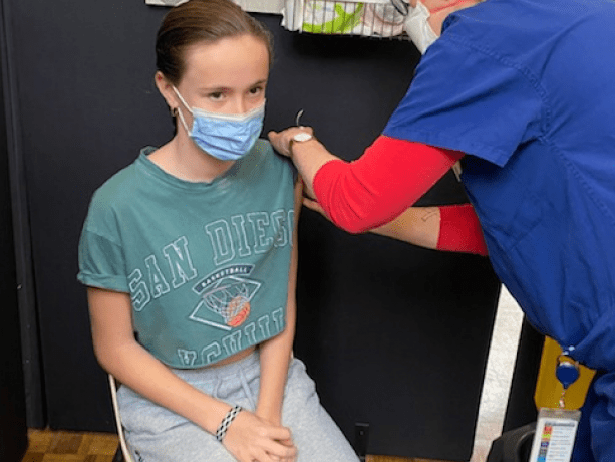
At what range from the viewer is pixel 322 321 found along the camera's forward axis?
1.96 meters

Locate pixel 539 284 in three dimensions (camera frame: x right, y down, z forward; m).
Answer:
(0.34, 0.08, 1.11)

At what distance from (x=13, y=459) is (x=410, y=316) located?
44.2 inches

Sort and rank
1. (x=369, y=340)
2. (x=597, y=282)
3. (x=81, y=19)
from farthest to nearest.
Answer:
(x=369, y=340)
(x=81, y=19)
(x=597, y=282)

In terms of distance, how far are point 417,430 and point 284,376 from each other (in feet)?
2.70

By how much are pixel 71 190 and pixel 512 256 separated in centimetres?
113

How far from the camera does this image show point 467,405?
207cm

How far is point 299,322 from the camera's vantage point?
196cm

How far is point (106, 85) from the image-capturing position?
5.59 ft

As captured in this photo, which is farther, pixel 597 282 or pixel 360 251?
pixel 360 251

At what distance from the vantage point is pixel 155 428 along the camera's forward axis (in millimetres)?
1331

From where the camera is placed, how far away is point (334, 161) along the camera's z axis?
4.04 ft

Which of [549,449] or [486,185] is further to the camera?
[549,449]

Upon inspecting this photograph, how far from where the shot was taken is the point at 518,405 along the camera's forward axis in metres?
2.06

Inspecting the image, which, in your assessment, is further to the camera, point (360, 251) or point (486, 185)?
point (360, 251)

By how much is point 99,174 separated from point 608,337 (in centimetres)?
122

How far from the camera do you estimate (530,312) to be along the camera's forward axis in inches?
47.4

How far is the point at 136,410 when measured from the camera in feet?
4.49

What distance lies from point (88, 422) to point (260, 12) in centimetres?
125

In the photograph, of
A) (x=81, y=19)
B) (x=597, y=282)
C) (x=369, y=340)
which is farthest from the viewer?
(x=369, y=340)

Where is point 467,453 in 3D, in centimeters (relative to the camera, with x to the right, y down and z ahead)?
(45, 63, 215)

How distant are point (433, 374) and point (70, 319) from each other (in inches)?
38.5

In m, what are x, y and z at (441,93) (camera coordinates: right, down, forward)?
(0.18, -0.19, 1.03)
